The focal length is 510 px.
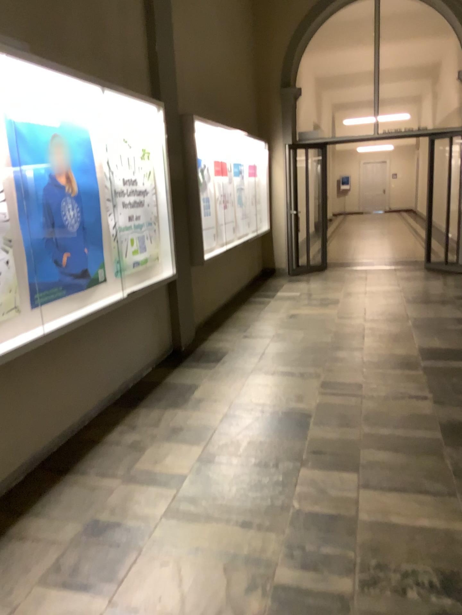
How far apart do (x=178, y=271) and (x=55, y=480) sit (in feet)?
7.76

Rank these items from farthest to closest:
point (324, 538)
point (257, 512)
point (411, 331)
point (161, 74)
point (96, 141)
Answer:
point (411, 331)
point (161, 74)
point (96, 141)
point (257, 512)
point (324, 538)

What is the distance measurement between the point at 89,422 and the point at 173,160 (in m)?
2.45

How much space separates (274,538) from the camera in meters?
2.19

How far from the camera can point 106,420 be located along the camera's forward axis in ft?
11.2

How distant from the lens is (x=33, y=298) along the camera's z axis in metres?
2.81

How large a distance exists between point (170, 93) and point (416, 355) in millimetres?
3141

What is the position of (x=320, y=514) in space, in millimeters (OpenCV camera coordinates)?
(411, 975, 2326)

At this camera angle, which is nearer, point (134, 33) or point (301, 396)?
point (301, 396)

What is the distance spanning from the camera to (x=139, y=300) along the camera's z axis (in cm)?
414

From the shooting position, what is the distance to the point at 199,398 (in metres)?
3.68

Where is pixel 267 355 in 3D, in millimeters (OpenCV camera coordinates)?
(327, 483, 4488)

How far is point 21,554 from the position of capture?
2.15 m

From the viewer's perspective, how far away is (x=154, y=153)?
428cm

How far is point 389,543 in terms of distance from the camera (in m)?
2.12

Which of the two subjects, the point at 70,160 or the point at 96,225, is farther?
the point at 96,225

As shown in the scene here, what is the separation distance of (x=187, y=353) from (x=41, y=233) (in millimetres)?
2201

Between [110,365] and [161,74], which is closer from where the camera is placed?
[110,365]

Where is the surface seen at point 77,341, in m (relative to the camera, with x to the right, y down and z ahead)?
(-0.98, 0.26, 3.27)

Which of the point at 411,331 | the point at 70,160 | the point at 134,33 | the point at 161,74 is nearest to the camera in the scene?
the point at 70,160

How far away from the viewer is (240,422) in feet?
10.7

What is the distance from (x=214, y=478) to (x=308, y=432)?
2.35ft

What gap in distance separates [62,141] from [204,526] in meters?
2.29
